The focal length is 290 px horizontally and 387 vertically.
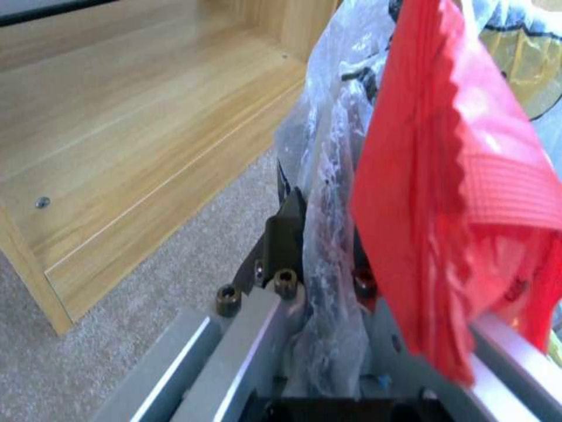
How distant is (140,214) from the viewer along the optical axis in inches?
14.30

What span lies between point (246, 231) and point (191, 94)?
19.9cm

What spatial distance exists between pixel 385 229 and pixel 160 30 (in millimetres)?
629

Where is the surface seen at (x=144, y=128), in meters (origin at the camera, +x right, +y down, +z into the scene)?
(-0.201, -0.093, 0.416)

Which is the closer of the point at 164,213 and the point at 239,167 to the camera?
the point at 164,213

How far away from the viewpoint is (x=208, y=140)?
0.434 m

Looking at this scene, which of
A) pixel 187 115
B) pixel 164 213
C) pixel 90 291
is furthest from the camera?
pixel 187 115

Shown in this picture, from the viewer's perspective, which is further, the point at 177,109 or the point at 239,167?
the point at 239,167

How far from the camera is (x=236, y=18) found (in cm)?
67.5

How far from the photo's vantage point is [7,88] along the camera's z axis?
0.406 m

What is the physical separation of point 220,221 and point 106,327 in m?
0.195

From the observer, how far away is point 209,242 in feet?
1.462

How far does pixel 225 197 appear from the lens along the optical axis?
0.502 m

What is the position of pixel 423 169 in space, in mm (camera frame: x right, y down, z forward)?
(40, -9, 79)

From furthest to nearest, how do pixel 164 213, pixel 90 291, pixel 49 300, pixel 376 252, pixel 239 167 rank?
pixel 239 167
pixel 164 213
pixel 90 291
pixel 49 300
pixel 376 252

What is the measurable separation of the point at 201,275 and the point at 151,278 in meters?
0.067

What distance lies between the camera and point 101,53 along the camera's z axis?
0.495 m

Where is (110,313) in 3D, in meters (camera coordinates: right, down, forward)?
(-0.217, 0.096, 0.358)

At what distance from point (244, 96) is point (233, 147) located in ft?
0.283

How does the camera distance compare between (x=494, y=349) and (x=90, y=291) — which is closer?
(x=494, y=349)

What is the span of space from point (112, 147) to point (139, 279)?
0.139 m

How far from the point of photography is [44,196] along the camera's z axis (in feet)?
1.057

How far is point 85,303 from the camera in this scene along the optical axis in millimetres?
344
